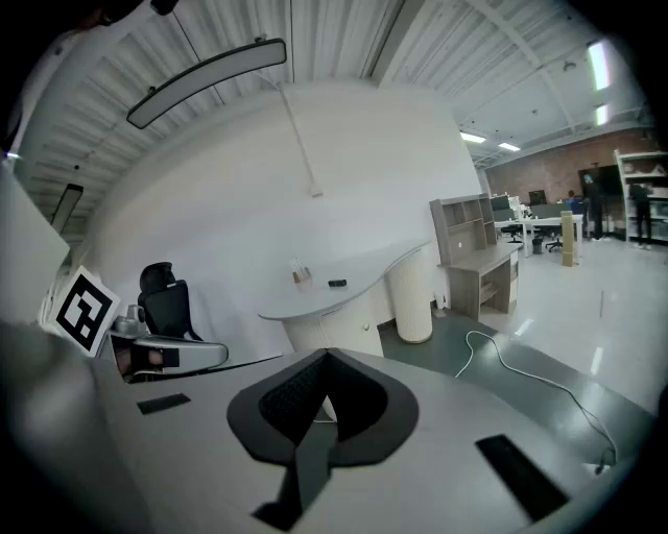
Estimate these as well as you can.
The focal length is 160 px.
Say the depth of pixel column 278, row 258. A rough figure will do.
About 1.12 m.
What's the camera depth reading for pixel column 264, row 243? A rough figure will do.
About 1.10 m.
Report the depth value at pixel column 406, row 131. A rough figure will do.
About 1.13 m.
Is pixel column 401, row 128 in excess of 0.76 m from the lens? Write 1 for yes and 0 for no.
1
When you look at this picture and think about how far things are from the camera, which would you say is nearer, pixel column 288, row 208 or pixel column 392, row 315?
Pixel column 288, row 208.
What's the straight distance from pixel column 264, row 243 over to pixel column 288, row 208? A rough figure will do.
About 0.32 m.
